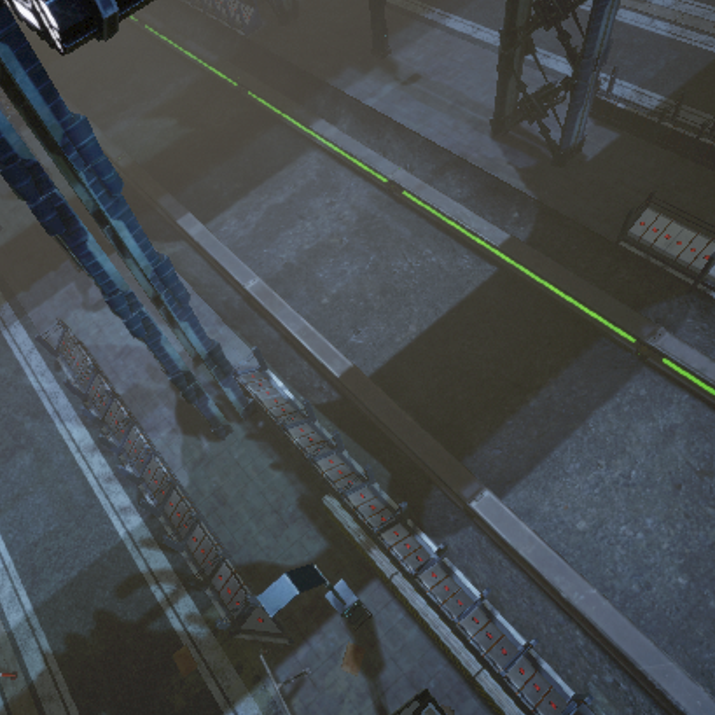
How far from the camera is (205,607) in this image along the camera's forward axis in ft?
43.3

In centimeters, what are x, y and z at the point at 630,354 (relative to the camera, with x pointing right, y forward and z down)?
(750, 1685, -8)

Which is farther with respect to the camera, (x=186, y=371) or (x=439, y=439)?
(x=439, y=439)

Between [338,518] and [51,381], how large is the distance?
35.1 ft

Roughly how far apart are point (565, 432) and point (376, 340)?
5972 millimetres

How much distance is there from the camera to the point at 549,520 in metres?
14.7

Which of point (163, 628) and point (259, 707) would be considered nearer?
point (259, 707)

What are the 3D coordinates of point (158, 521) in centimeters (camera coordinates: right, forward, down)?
(-541, 1440, 443)

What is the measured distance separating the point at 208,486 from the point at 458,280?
10.2 metres

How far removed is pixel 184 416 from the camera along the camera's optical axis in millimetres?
15973

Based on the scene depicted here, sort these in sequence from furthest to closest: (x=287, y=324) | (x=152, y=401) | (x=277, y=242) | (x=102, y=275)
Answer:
(x=277, y=242), (x=287, y=324), (x=152, y=401), (x=102, y=275)

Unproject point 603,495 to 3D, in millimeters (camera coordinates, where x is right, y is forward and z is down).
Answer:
(6055, 14893, 3484)

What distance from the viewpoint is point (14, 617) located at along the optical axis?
13412mm

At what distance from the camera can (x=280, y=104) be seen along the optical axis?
23.6 m

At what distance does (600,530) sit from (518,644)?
383cm

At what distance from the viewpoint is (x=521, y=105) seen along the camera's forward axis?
18.7m

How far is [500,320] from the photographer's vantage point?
1785 centimetres

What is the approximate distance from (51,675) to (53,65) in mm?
30666

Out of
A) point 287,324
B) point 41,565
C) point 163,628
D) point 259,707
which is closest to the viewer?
point 259,707

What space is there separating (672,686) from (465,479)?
18.5 feet

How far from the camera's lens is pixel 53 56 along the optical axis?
29833 mm

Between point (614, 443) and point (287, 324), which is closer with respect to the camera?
point (614, 443)

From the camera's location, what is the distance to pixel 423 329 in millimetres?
17966
